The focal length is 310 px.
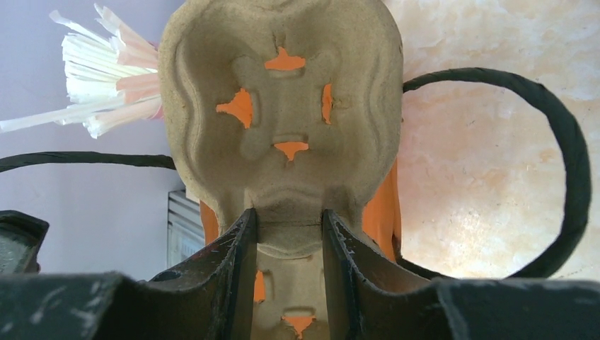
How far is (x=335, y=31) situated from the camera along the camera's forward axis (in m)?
0.141

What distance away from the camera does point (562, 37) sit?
27.2 centimetres

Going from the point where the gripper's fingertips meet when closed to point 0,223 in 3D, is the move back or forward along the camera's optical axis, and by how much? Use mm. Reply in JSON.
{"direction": "back", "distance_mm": 48}

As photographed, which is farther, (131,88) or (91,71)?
(91,71)

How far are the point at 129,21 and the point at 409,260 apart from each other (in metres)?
0.624

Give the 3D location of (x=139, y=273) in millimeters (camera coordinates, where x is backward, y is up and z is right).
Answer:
(-694, -231, -369)

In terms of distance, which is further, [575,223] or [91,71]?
[91,71]

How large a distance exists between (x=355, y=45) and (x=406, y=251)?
310 mm

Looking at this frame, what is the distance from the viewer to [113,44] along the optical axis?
1.070 feet

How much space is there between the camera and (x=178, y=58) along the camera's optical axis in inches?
5.20

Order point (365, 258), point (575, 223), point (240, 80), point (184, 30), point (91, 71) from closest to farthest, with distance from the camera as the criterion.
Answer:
point (365, 258) → point (184, 30) → point (240, 80) → point (575, 223) → point (91, 71)

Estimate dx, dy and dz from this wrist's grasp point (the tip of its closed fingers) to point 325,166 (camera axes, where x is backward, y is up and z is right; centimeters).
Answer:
(-0.9, 2.4, 1.7)

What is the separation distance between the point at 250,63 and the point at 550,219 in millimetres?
317

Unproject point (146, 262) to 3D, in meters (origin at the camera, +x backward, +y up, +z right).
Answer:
(-0.701, -0.208, -0.356)

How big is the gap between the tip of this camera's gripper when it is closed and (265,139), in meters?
0.046

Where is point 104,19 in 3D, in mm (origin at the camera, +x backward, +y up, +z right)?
(-341, 172, -221)

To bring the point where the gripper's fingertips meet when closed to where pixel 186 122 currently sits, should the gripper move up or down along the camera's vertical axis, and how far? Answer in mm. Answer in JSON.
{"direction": "up", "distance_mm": 43}

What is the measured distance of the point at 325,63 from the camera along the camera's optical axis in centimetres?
16.0

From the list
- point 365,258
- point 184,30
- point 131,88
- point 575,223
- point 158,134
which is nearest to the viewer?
point 365,258

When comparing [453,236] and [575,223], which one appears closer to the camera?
[575,223]

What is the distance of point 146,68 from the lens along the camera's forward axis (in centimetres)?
36.6

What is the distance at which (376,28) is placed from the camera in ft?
0.423

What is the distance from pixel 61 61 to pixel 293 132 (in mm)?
530

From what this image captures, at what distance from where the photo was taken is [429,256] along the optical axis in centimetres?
36.6

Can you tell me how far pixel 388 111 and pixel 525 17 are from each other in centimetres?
26.0

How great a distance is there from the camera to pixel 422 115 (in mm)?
353

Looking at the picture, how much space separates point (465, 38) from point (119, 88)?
1.216 feet
